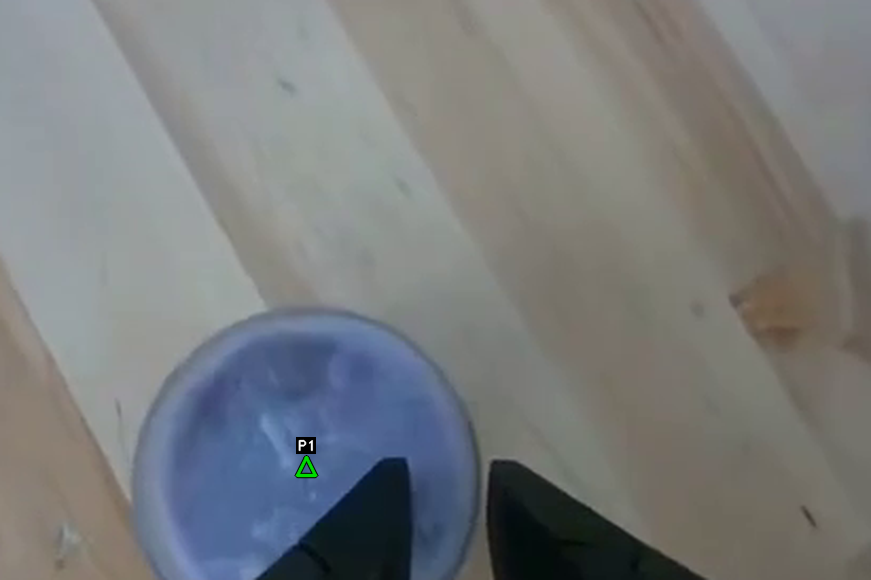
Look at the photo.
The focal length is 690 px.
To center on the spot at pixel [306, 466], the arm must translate left.
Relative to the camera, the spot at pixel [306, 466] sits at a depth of eleven centimetres.
